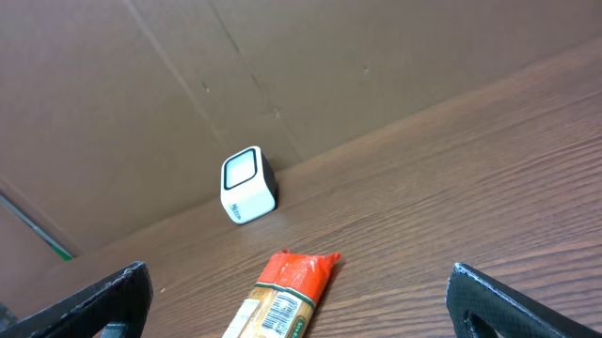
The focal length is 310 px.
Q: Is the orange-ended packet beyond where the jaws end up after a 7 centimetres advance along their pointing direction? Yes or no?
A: Yes.
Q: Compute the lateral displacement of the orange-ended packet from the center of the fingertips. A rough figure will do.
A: 2 centimetres left to line up with the orange-ended packet.
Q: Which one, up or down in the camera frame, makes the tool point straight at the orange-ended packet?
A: Down.
